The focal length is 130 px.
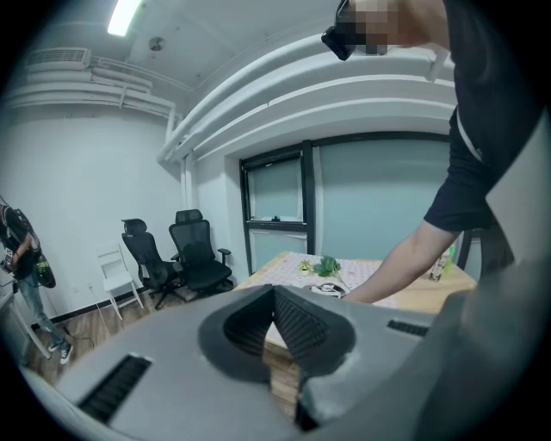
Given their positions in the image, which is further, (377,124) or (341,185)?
(341,185)

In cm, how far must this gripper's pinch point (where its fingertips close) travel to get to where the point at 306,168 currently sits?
129.2

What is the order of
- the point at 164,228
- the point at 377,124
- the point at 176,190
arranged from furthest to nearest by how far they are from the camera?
the point at 176,190 → the point at 164,228 → the point at 377,124

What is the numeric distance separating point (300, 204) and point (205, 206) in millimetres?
1359

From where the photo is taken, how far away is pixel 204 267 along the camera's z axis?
140.8 centimetres

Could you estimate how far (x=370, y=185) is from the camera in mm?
1041

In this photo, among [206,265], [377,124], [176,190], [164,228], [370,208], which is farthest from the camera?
[176,190]

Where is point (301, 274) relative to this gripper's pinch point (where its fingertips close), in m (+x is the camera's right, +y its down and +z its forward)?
(0.148, 0.259, 0.606)

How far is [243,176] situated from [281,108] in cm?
95.2

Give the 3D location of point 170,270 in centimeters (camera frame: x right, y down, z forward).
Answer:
(-116.7, 54.8, 116.0)

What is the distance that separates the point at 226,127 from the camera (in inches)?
46.22

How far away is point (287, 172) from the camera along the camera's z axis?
4.706ft

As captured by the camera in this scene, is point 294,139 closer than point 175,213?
Yes

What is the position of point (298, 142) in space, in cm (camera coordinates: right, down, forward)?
(24.4, -82.2, 122.6)

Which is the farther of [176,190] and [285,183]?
[176,190]

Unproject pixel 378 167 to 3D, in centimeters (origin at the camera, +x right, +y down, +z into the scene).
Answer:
(96.6, -50.0, 97.3)

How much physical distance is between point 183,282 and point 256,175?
5.208 ft

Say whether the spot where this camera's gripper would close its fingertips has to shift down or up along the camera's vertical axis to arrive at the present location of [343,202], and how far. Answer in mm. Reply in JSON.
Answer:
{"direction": "up", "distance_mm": 234}

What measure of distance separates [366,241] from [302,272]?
2.835ft

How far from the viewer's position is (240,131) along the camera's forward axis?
1.234 metres

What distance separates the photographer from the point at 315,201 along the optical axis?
1.296 metres

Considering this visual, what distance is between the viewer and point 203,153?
5.448 ft

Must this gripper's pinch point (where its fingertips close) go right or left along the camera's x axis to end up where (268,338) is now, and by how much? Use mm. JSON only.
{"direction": "left", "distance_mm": 31}

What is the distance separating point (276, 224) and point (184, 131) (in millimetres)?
1434

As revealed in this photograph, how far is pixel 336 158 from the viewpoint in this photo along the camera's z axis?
3.803 ft

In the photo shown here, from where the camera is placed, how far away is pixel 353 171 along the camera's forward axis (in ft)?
3.608

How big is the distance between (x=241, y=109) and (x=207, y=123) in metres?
0.411
